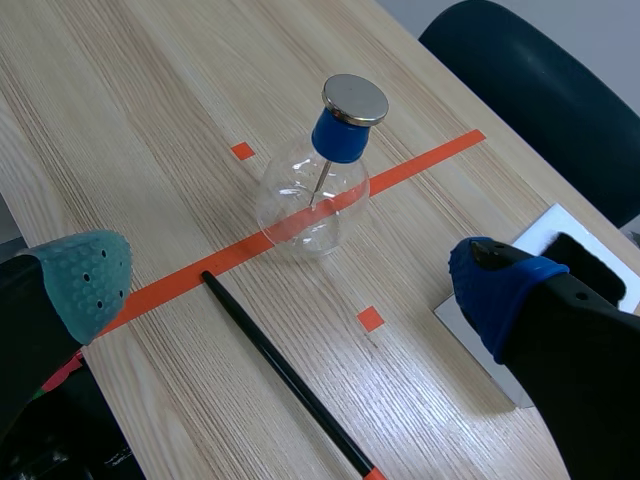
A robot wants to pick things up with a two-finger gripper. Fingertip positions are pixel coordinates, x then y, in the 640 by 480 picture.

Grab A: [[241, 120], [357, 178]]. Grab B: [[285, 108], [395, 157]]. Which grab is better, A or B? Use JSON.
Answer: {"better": "B", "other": "slips"}

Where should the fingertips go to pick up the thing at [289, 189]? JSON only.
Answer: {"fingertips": [[283, 113], [396, 158]]}

